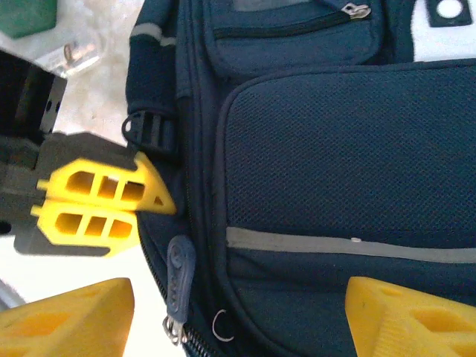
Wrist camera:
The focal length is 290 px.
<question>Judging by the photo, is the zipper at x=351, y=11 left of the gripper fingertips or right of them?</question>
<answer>Right</answer>
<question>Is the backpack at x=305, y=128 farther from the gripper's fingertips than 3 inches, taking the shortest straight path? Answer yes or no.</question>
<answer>Yes</answer>
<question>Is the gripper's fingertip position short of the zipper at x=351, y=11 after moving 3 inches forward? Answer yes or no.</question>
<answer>Yes</answer>
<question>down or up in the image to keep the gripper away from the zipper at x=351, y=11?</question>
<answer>Down</answer>
